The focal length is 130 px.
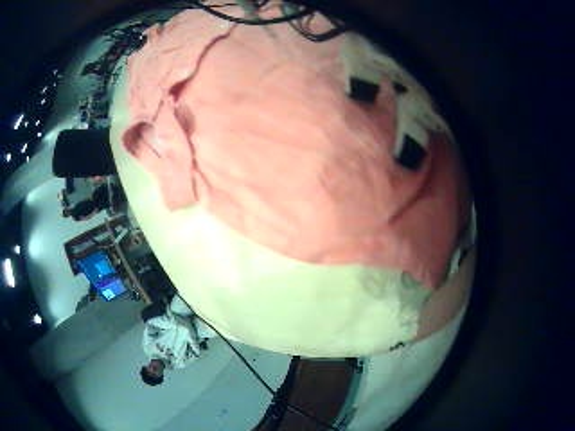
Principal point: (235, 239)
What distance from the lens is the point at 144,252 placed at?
0.954 metres

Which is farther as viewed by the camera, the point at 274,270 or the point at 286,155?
the point at 274,270

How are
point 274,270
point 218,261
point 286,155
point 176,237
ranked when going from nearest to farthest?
point 286,155 → point 274,270 → point 218,261 → point 176,237

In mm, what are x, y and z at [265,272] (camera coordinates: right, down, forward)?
(30, 33, 129)

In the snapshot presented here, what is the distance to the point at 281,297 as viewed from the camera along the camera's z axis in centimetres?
13.1

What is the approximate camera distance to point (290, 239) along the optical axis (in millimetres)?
90

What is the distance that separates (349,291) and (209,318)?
1.006 feet

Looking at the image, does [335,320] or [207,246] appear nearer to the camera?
[335,320]

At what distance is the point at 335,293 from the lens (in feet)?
0.306

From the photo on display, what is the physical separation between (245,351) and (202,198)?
202.0cm

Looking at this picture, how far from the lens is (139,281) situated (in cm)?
83.4

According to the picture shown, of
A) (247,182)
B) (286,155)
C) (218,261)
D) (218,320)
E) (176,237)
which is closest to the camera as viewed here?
(286,155)

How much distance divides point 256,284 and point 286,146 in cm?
13.3

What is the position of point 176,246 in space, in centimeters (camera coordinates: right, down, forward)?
(-10.1, 1.4, 22.3)

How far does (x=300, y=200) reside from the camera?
7.7 cm

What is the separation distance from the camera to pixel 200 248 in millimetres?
180

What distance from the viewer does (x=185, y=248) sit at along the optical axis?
0.674 ft

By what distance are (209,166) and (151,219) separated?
0.676 feet

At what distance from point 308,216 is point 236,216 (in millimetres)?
59

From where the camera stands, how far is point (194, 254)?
0.195 metres

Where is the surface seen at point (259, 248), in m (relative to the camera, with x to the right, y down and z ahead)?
(0.022, 0.009, 0.121)

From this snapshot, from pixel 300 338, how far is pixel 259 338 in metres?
0.086
